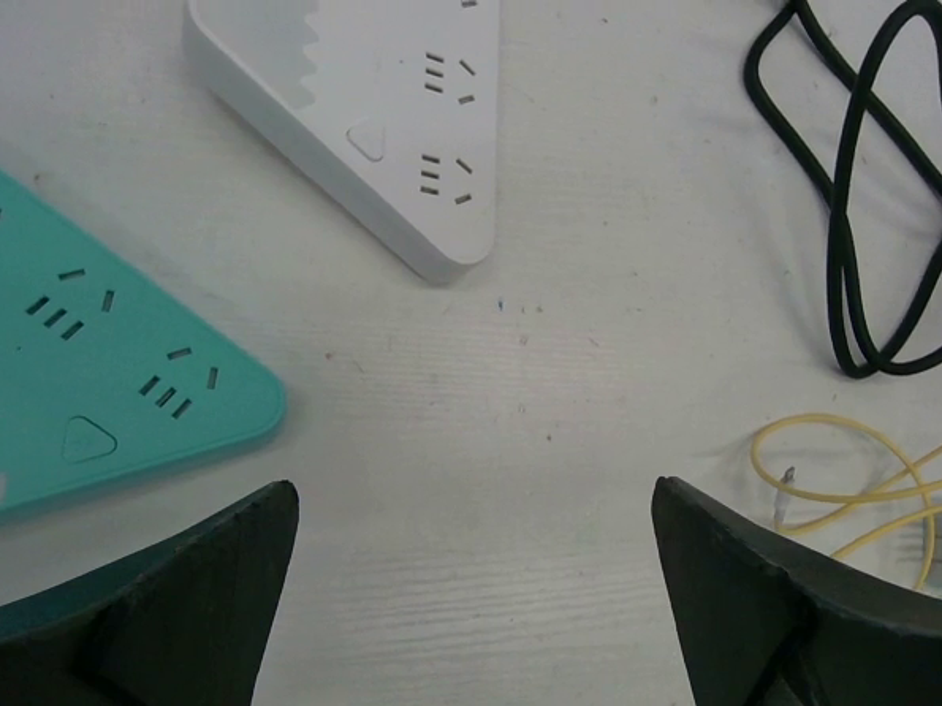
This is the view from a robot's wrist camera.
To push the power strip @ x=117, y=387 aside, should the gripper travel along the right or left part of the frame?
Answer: left
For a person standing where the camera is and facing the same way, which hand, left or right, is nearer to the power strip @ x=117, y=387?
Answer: left
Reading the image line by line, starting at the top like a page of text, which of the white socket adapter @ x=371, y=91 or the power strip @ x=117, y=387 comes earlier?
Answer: the white socket adapter
